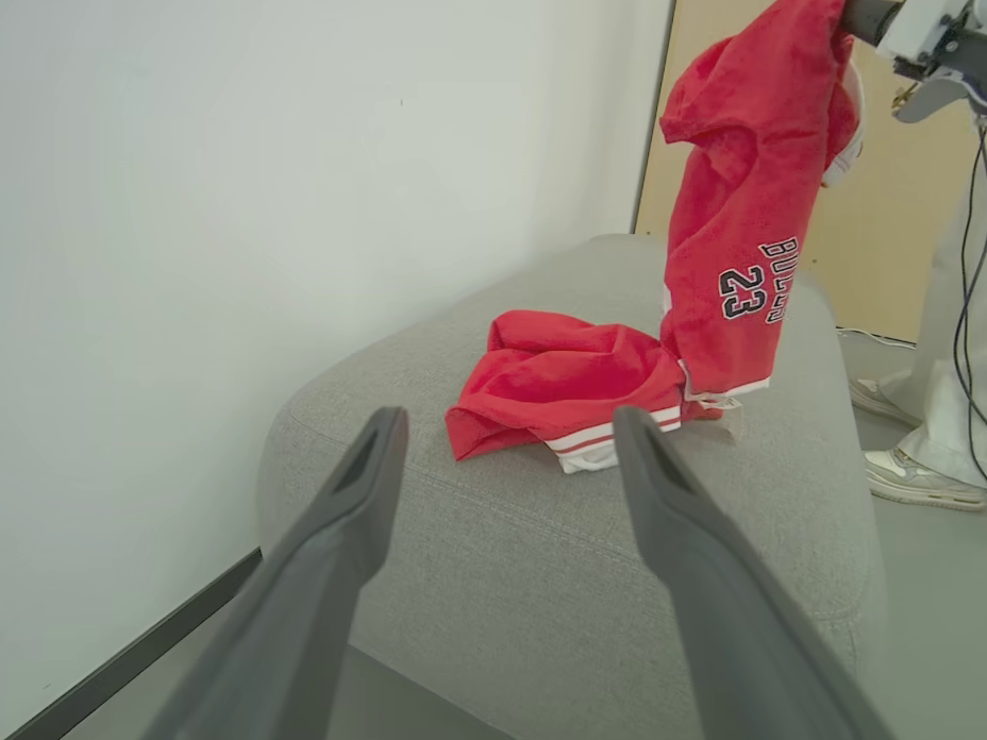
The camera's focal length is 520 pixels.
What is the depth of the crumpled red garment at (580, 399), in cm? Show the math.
True size ≈ 11.7 cm
Edge pixels: (573, 472), (589, 322)
Apparent size = sqrt((589 - 573)^2 + (472 - 322)^2) = 151 px
Distance = focal length * true size / apparent size = 520 * 11.7 / 151 = 40.3 cm
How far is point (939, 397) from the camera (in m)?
0.856
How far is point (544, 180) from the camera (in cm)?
108.5
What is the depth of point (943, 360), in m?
0.849
